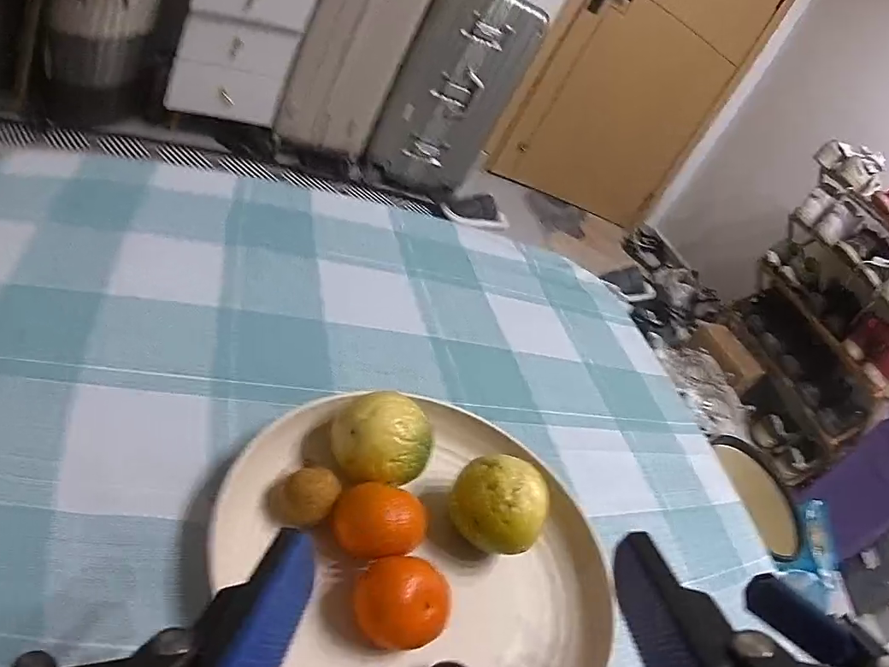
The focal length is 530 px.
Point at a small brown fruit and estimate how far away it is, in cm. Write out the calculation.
Location: (305, 497)
Edges: (282, 483), (332, 508)
Apparent span = sqrt((332 - 282)**2 + (508 - 483)**2) = 56 px
Actual span ~ 2.5 cm
Depth = focal length * actual span / apparent span = 530 * 2.5 / 56 = 23.7 cm
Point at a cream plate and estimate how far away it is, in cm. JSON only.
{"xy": [530, 651], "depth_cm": 24.2}
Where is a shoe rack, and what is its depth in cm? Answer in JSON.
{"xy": [863, 309], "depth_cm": 129.0}
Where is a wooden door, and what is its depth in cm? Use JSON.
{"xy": [658, 35], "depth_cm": 173.1}
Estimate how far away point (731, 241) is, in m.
2.07
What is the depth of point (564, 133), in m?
2.07
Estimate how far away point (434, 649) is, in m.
0.22
